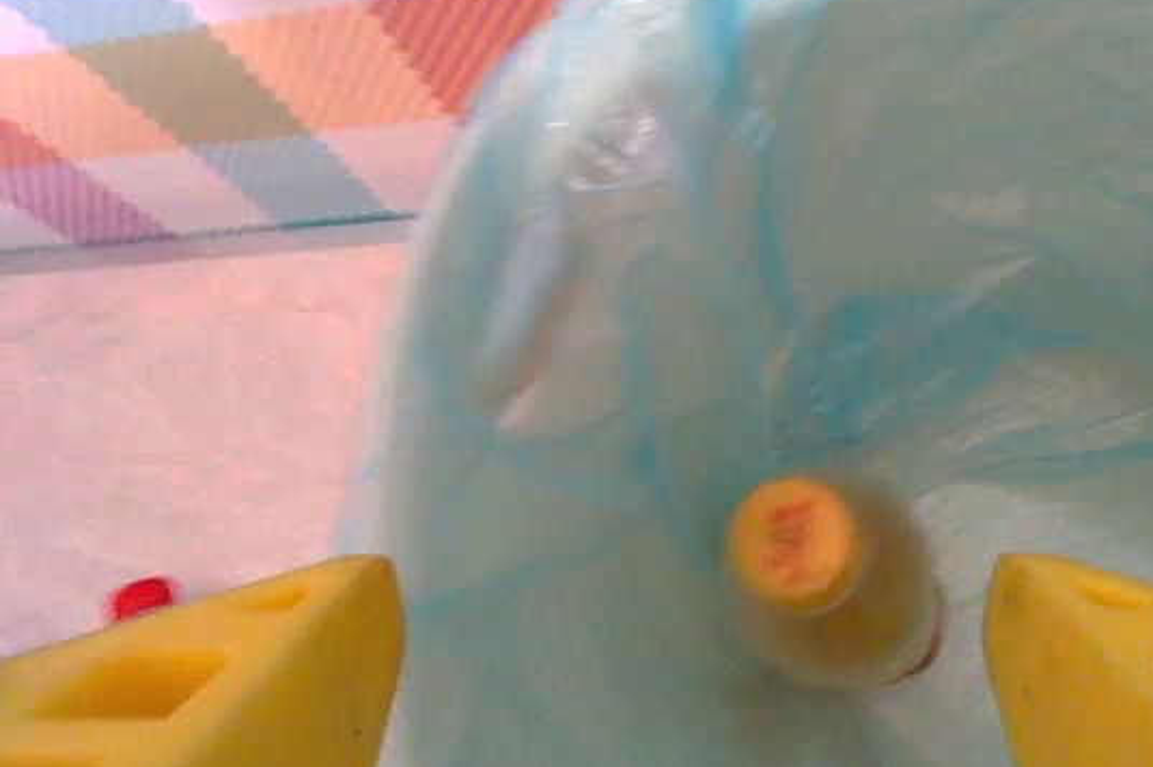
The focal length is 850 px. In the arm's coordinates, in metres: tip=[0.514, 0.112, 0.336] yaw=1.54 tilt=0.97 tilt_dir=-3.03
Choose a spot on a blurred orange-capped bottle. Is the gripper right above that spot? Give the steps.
Blurred orange-capped bottle: at (820, 591)
Spot straight below the gripper: (835, 703)
Gap right in the image ≈ 0.009 m
Gap up in the image ≈ 0.016 m
Image right, in the arm's axes = (cos(yaw), sin(yaw)) = (cos(1.54), sin(1.54)) = (0.031, 1.000)
Image up, in the arm's axes = (-sin(yaw), cos(yaw)) = (-1.000, 0.031)
Move = gap right · image right + gap up · image up = 0.009 · (0.031, 1.000) + 0.016 · (-1.000, 0.031) = (-0.016, 0.009) m
New position = tip + move = (0.514, 0.112) + (-0.016, 0.009) = (0.498, 0.121) m
Length of the move = √((-0.016)² + 0.009²) = 0.018 m
Lined up (within 0.02 m)? 0.018 < 0.02, so yes
